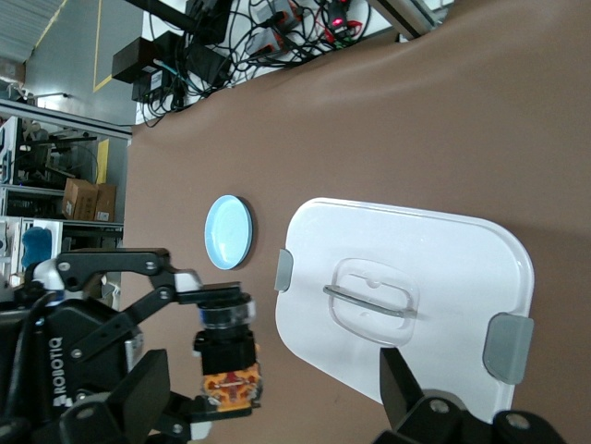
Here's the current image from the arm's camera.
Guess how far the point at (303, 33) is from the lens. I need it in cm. 76.1 centimeters.
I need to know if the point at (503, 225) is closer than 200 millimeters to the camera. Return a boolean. False
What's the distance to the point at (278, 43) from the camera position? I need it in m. 0.785 meters.
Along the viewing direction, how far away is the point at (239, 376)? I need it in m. 0.208 meters.
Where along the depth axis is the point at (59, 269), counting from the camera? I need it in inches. 9.0 inches.
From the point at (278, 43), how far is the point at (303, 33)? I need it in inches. 2.4 inches.
